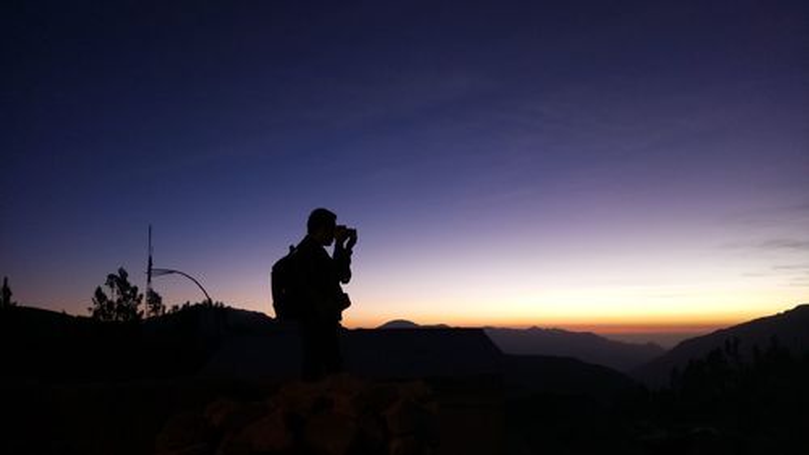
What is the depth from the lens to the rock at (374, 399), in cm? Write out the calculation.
Opposite edges: (352, 398), (403, 399)
Real size across the view ≈ 43.4 cm
Size in the image = √((403 - 352)² + (399 - 398)²) = 51 px
Focal length ≈ 620 px
Distance = focal length · real size / size in the image = 620 · 43.4 / 51 = 527.6 cm
